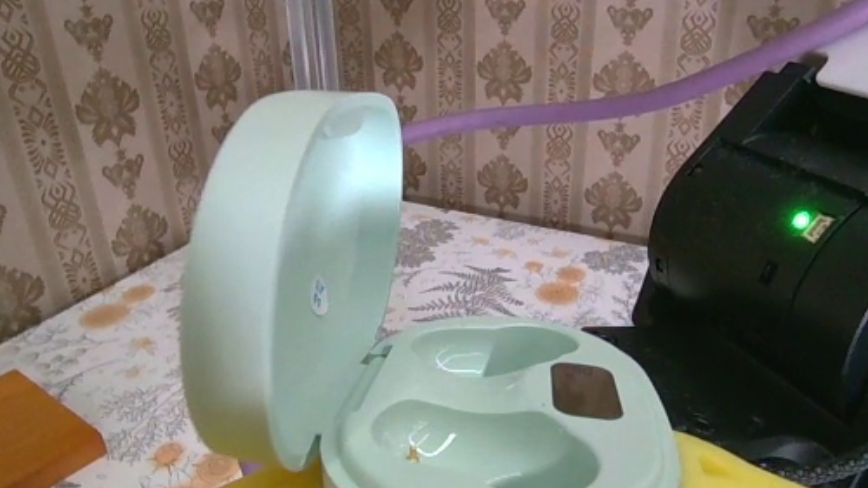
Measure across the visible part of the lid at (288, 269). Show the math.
Actual size: about 3.7 cm
Endpoints: (250, 460), (324, 92)
Apparent size = sqrt((324 - 250)^2 + (460 - 92)^2) = 375 px
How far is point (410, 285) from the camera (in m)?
0.654
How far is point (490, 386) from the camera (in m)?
0.083
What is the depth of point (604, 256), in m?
0.715
